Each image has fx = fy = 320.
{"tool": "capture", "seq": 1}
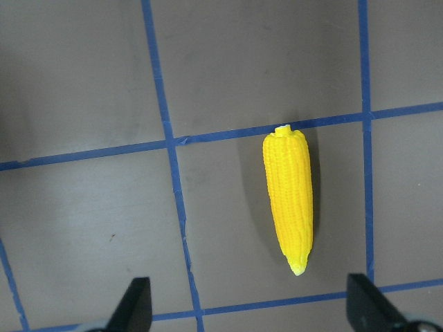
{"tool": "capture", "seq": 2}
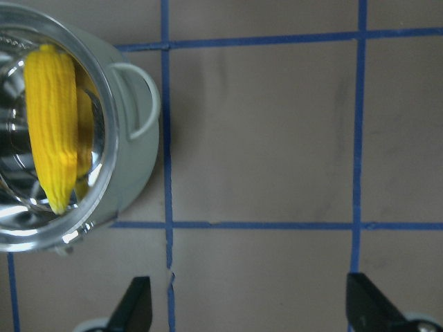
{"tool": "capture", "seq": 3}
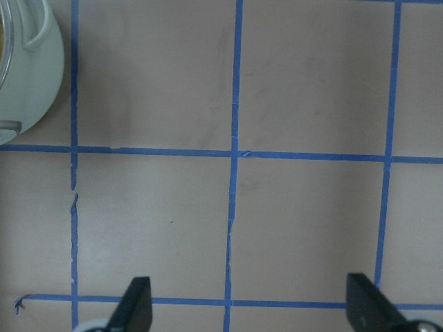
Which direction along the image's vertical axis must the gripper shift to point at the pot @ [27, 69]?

up

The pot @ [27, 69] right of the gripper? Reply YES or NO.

NO

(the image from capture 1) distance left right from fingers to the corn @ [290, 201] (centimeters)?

6.2 right

